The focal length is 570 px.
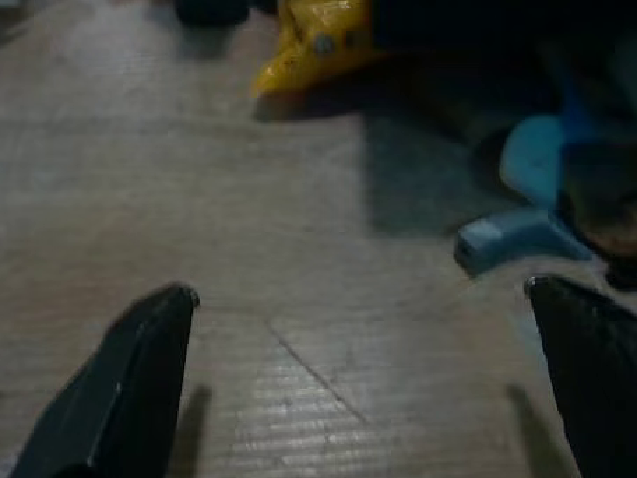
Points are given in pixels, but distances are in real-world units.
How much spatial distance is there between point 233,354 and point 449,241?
6.4 cm

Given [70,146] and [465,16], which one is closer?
[465,16]

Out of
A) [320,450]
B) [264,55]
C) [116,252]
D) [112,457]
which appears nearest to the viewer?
[112,457]

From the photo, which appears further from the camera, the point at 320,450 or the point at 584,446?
the point at 320,450

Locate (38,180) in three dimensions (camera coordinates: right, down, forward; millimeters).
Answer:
(-85, -17, 171)

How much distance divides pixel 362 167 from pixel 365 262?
0.035m

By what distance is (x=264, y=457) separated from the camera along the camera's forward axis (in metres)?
0.119

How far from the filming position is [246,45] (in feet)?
0.706

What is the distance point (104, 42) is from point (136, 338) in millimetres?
175

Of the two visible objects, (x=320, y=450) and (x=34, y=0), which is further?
(x=34, y=0)

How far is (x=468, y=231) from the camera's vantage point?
14.9 cm

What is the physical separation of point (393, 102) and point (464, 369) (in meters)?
0.095

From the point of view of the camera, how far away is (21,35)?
224 mm

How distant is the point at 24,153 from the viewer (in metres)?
0.179

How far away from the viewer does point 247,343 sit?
0.136 meters

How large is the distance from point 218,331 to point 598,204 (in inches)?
4.17

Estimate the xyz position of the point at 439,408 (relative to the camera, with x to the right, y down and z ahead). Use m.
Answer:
(0.026, 0.037, 0.125)

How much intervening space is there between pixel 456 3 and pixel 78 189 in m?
0.117

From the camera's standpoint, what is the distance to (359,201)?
0.163 m

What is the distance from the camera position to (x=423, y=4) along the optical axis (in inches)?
4.92

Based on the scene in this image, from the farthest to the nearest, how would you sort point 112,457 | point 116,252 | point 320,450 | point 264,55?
point 264,55
point 116,252
point 320,450
point 112,457

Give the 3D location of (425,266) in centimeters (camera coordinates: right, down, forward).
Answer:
(2.8, 0.7, 14.8)

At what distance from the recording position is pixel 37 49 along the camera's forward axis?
21.7 centimetres
